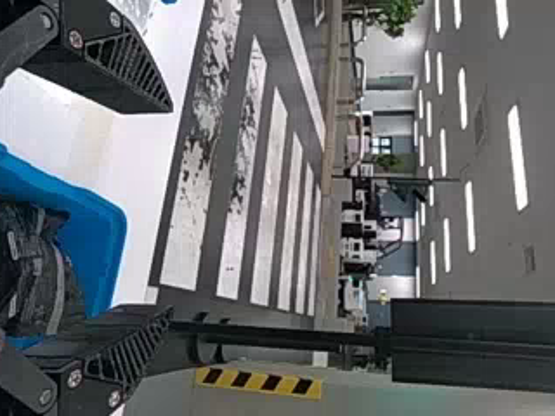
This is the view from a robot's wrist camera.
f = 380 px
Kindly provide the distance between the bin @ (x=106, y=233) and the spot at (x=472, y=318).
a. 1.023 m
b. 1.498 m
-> b
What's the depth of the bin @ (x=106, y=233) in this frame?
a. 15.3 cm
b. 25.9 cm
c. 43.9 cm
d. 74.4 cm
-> c
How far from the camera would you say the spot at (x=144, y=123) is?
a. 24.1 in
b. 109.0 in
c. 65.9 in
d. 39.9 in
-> a
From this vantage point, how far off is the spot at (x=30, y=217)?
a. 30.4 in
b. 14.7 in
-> b
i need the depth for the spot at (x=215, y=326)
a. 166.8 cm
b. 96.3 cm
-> a
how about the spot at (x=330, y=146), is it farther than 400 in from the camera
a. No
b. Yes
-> a
